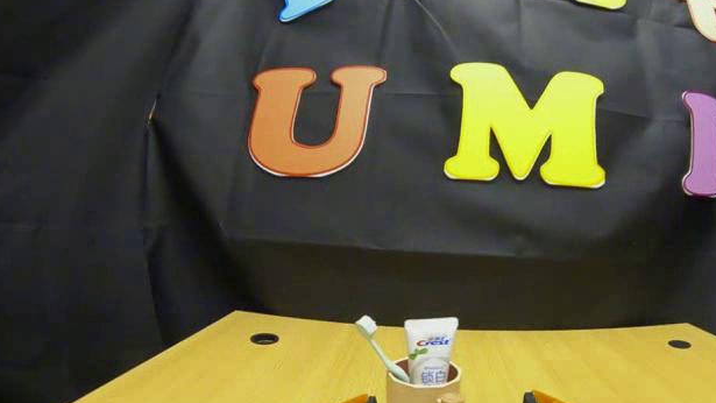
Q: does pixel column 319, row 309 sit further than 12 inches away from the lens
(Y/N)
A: Y
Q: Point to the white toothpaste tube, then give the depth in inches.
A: column 431, row 348, 11.3 inches
